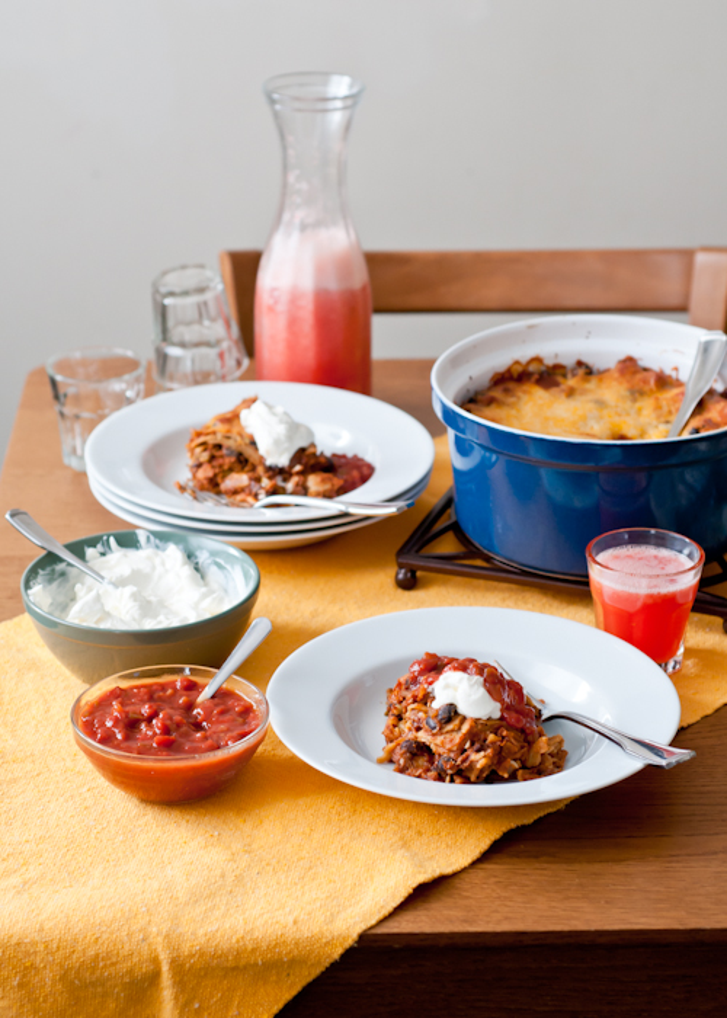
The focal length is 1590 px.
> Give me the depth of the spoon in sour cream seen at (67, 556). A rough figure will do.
Roughly 1.01 metres.
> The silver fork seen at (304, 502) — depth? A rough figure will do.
Roughly 1.11 metres.
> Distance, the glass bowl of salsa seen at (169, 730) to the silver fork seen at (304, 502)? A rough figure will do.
Roughly 0.27 metres.
